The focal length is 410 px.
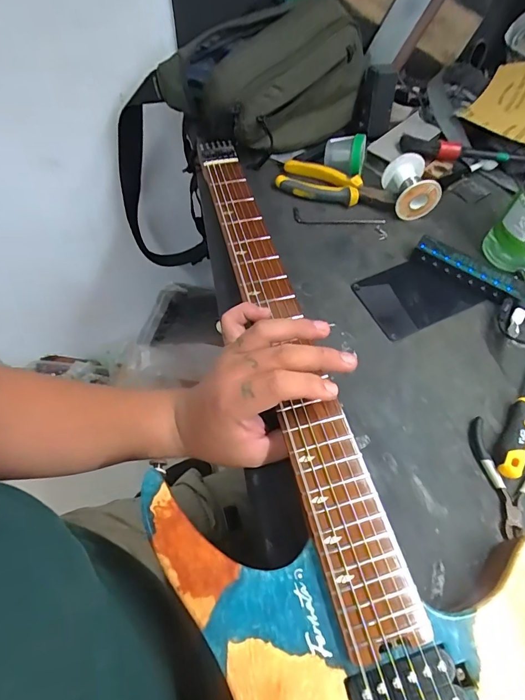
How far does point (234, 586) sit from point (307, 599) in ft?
0.160

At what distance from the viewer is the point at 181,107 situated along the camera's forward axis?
0.552 metres

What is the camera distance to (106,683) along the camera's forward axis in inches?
9.78

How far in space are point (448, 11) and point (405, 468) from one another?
2.075ft

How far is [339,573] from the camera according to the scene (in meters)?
0.268

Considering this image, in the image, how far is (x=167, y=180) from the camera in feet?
2.412

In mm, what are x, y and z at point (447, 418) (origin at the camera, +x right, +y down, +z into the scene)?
(175, 65, 385)

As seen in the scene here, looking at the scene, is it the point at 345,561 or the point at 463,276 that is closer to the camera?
the point at 345,561

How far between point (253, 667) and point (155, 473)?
141 millimetres

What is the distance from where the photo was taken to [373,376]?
40.4cm

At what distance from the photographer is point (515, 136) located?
1.740ft

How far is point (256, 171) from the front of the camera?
54.4 cm

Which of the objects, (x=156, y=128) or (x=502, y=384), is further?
(x=156, y=128)

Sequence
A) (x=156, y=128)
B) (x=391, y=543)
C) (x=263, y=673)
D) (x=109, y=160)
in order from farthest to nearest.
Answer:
(x=109, y=160)
(x=156, y=128)
(x=391, y=543)
(x=263, y=673)

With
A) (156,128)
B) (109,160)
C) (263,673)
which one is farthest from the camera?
(109,160)

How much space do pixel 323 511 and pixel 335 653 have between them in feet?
0.272

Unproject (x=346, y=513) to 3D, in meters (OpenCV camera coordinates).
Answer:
(0.059, 0.116, 0.287)

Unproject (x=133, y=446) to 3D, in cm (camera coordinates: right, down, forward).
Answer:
(-11.8, 8.8, 37.1)

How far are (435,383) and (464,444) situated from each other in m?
0.063

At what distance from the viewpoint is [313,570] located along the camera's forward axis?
27.6 cm

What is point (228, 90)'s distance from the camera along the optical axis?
470mm

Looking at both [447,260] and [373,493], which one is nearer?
[373,493]

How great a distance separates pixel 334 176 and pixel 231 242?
193 mm
